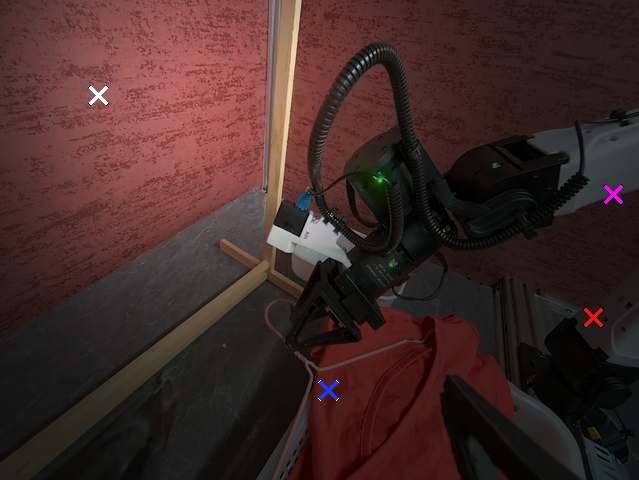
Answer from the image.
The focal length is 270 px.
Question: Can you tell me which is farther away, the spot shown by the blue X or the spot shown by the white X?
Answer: The spot shown by the white X

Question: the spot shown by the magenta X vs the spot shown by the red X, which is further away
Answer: The spot shown by the red X

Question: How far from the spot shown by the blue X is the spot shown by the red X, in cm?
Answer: 36.2 cm

